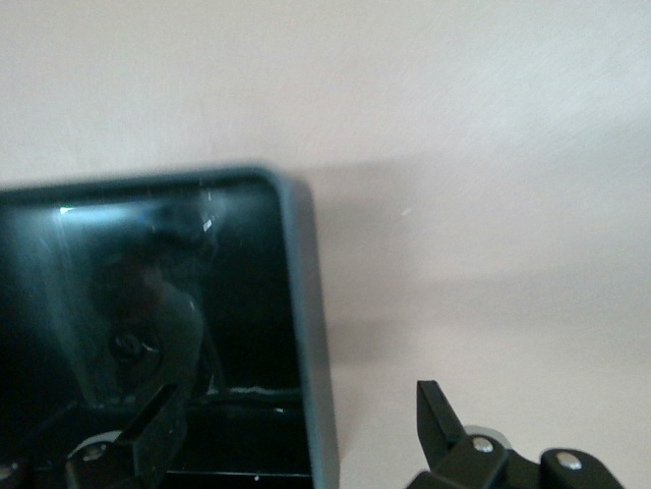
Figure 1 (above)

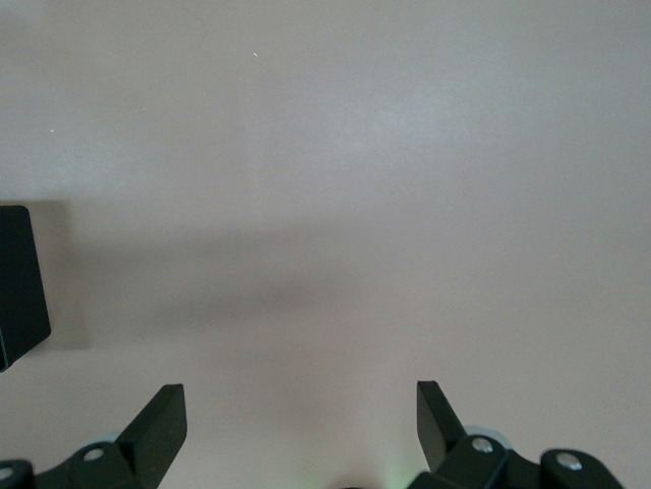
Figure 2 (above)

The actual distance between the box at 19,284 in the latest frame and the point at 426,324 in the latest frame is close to 630 millimetres.
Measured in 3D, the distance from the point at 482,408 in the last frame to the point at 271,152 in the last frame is 547 millimetres.
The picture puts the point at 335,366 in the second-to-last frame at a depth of 271 millimetres.
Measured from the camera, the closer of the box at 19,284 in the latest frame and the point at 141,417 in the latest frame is the point at 141,417 in the latest frame.
